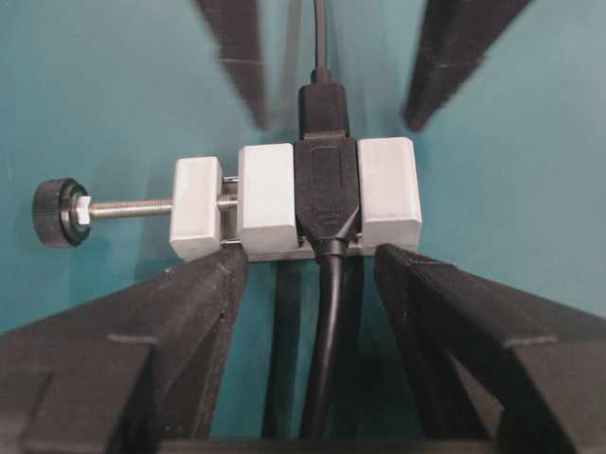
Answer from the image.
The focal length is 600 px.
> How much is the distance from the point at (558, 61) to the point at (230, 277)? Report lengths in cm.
roughly 12.9 cm
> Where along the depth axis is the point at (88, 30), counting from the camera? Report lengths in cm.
21.8 cm from the camera.
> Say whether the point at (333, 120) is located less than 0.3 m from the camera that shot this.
yep
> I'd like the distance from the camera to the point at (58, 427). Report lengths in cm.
The camera is 8.6 cm from the point at (58, 427).
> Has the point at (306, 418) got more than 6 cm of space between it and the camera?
yep
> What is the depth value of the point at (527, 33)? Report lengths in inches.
About 7.8 in.
